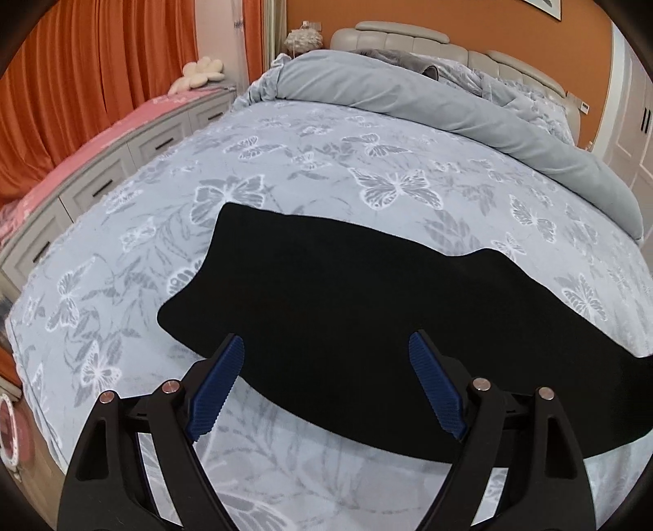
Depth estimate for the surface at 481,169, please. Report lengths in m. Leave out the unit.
0.480

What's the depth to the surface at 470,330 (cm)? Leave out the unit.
20.4

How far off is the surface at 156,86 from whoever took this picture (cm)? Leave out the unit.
130.5

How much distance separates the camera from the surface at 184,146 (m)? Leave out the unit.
0.531

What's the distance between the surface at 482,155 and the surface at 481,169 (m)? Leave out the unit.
0.130

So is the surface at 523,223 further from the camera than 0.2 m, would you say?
Yes

